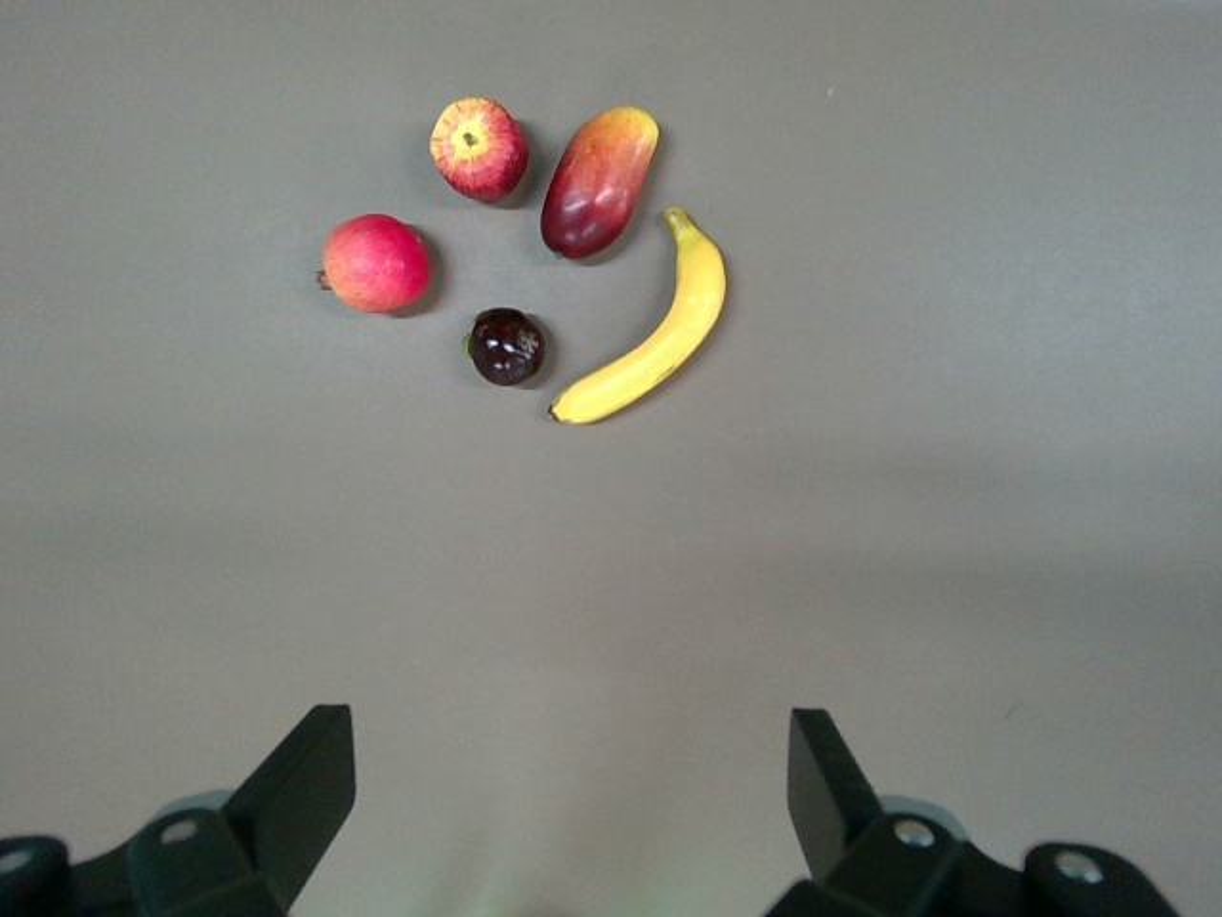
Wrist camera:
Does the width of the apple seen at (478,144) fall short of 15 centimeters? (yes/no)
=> yes
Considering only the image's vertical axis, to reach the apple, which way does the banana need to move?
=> up
